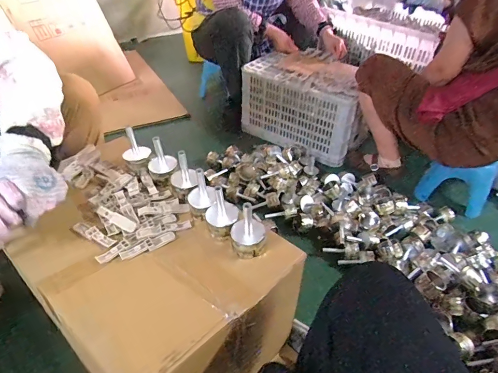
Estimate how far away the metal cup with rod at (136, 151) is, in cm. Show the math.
Opposite edges: (125, 128), (150, 158)
Physical size ≈ 8.5 cm
Size in the image = √((150 - 125)² + (158 - 128)²) = 39 px
Focal length ≈ 340 px
Distance from the camera = focal length · physical size / size in the image = 340 · 8.5 / 39 = 74.1 cm
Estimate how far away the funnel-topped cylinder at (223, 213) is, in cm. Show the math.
Opposite edges: (218, 187), (222, 238)
Physical size ≈ 9.4 cm
Size in the image = √((222 - 218)² + (238 - 187)²) = 51 px
Distance from the camera = focal length · physical size / size in the image = 340 · 9.4 / 51 = 62.7 cm
